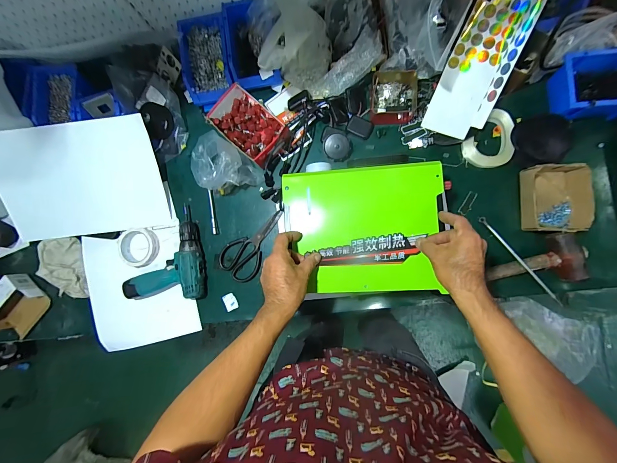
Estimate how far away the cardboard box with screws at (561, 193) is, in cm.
60.0
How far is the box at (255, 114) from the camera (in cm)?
69.3
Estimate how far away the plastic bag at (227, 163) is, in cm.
67.6
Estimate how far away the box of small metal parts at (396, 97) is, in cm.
66.7
